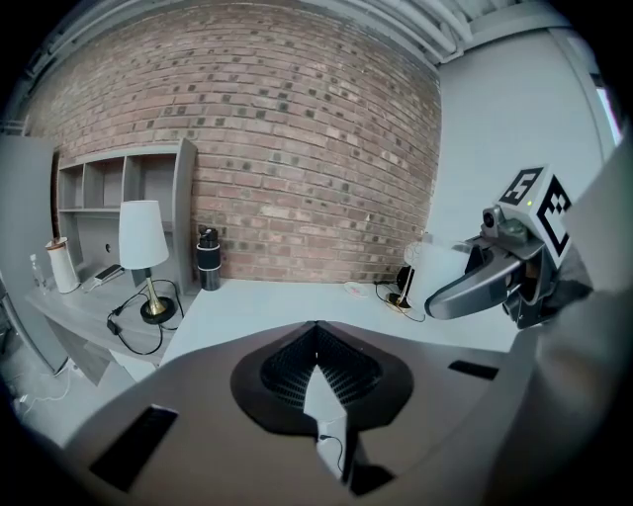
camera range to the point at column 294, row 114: 501 mm
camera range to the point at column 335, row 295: 726 mm
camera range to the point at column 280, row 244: 677 mm
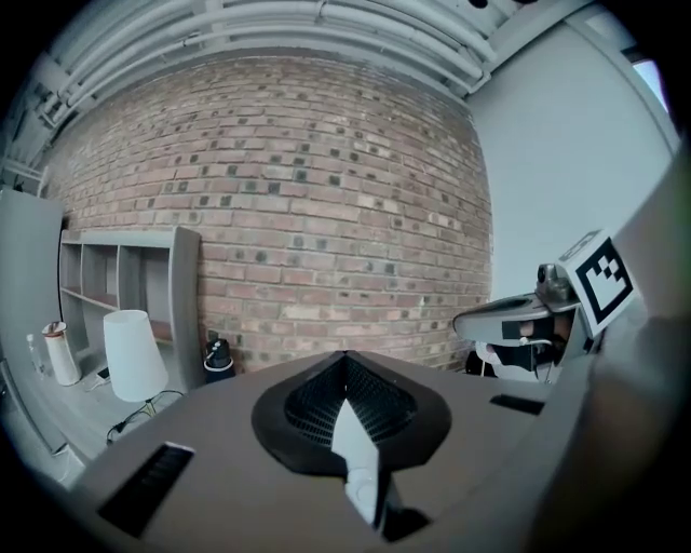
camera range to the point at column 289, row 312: 514 mm
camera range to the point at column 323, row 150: 512 mm
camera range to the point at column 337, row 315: 552 mm
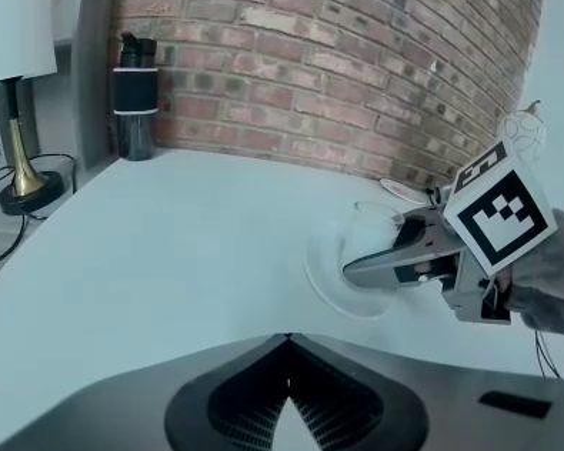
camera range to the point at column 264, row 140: 547 mm
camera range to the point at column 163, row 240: 241 mm
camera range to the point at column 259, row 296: 208 mm
